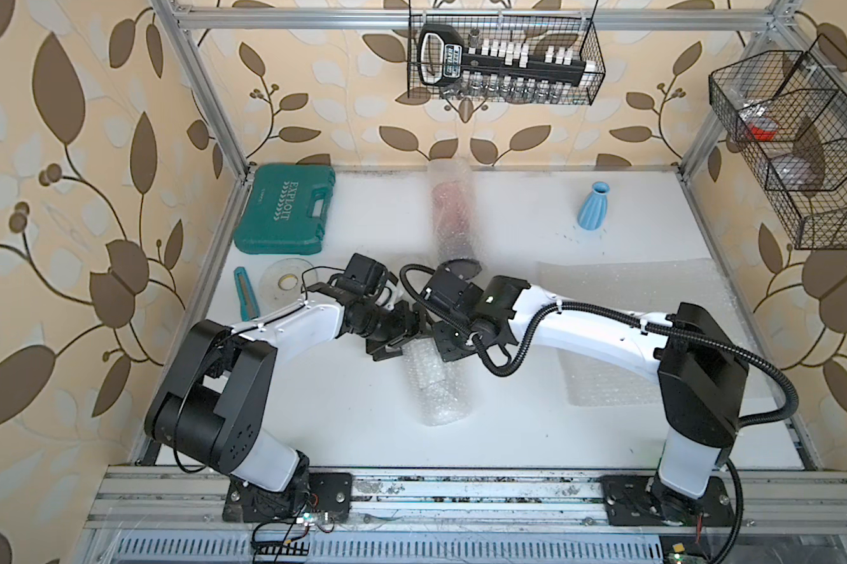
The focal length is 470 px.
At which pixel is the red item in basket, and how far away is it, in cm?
(755, 133), 82.9 cm
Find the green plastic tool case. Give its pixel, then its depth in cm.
(285, 208), 108.3 cm
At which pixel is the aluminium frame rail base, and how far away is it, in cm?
(407, 535), 72.6 cm
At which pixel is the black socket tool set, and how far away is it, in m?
(492, 68), 0.862 m
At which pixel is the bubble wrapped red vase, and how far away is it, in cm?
(453, 187), 105.9 cm
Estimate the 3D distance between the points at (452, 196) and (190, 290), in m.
0.628
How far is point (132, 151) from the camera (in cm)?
84.3
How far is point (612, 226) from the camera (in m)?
1.113
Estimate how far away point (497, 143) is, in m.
1.210
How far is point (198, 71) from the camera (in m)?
1.024
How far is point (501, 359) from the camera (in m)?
0.902
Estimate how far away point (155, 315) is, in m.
0.887
